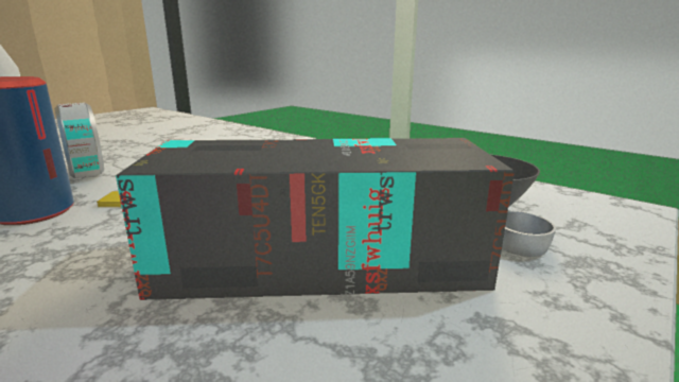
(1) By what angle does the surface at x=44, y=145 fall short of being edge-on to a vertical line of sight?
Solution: 0 deg.
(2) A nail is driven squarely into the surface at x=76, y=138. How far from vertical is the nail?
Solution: 75 deg.
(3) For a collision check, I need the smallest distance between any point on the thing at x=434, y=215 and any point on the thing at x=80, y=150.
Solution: 19.6cm.
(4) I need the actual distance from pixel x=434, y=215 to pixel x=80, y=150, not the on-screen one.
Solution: 39.6cm.
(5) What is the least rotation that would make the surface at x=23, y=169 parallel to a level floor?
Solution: 90 deg.
